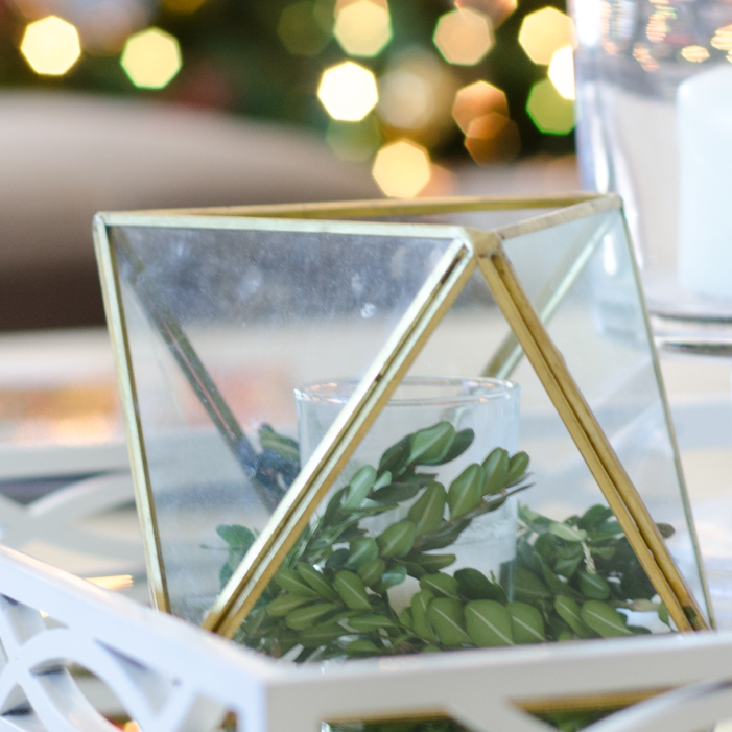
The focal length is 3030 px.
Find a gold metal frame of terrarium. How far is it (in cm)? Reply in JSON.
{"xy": [395, 369], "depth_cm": 72.7}
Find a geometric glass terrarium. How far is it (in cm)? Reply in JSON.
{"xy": [398, 427], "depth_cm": 73.3}
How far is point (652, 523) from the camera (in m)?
0.749
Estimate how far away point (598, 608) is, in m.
0.737
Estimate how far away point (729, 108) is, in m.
0.844
